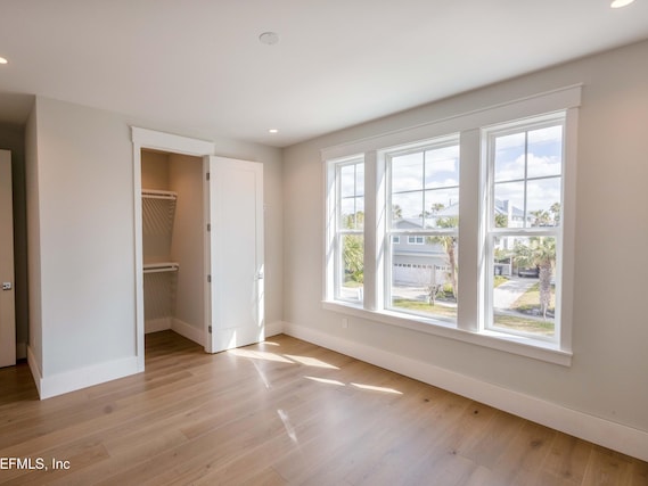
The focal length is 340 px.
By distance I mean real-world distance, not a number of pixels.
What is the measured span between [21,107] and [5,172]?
3.01ft

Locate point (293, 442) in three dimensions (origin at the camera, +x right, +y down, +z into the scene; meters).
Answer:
(-0.22, 1.39, 2.33)

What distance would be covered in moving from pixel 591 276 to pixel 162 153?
17.0 feet

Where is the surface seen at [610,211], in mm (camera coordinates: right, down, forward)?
(1914, -213, 2343)

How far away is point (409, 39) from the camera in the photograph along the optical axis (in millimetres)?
2123

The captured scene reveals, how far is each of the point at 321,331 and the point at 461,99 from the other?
299 centimetres

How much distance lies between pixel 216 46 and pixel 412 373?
325 centimetres

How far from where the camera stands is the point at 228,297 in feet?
13.6

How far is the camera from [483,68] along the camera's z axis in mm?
2549

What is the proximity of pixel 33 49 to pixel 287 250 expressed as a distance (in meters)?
3.30

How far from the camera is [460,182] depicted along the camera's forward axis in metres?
3.06

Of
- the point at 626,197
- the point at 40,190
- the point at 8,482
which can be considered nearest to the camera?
the point at 8,482

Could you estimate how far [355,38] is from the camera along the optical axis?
2090 mm

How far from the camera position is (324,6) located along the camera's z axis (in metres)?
1.78

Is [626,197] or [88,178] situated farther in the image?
[88,178]

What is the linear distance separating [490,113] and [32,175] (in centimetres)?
423

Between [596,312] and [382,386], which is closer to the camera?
[596,312]

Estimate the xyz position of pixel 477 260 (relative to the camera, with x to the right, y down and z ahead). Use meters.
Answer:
(1.32, 0.15, 2.98)

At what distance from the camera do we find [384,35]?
2.08 m

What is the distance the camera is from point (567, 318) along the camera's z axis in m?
2.51

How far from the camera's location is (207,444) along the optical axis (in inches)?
89.9

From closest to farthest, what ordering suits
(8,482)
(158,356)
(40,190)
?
1. (8,482)
2. (40,190)
3. (158,356)

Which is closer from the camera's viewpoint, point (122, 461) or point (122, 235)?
point (122, 461)
